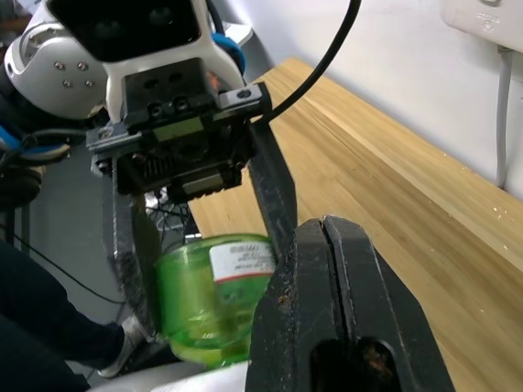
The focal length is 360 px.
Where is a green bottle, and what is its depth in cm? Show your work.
Location: (214, 278)
Edges: (213, 237), (225, 365)
Span in pixels = sqrt((225 - 213)^2 + (365 - 237)^2) = 129 px
Real span: about 4.4 cm
Distance from the camera = focal length * real span / span in pixels = 360 * 4.4 / 129 = 12.3 cm
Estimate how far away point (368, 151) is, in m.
0.473
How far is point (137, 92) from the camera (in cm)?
13.6
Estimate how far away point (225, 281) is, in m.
0.121
